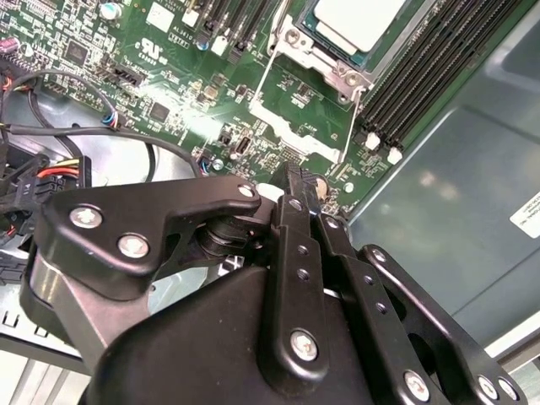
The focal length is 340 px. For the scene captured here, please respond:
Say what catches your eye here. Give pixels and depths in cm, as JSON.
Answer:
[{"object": "thin silvery cpu cover", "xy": [292, 139], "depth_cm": 17.9}, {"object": "green circuit board", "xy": [168, 77], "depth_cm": 21.3}, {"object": "dull silver square cpu", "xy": [359, 19], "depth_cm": 19.2}]

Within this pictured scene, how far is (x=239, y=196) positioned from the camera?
4.45 inches

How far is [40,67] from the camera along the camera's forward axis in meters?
0.207

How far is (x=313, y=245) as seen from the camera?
0.103m

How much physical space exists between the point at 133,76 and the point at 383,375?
0.213 metres

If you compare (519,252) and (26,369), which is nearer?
(519,252)

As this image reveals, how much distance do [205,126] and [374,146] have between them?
0.115m

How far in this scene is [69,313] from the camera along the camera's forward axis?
0.067m

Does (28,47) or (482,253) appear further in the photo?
(28,47)

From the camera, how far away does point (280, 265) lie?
8.6 centimetres

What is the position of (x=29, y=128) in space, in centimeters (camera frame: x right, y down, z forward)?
(-15.0, -4.5, 20.8)

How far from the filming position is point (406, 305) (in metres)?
0.109

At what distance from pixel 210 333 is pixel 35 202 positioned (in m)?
0.136

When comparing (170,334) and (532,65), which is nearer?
(170,334)

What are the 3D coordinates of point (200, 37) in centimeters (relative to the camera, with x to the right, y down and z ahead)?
(-3.8, -9.1, 18.6)

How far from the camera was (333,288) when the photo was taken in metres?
0.102

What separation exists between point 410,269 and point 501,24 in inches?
6.30

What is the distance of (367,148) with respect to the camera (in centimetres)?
24.2
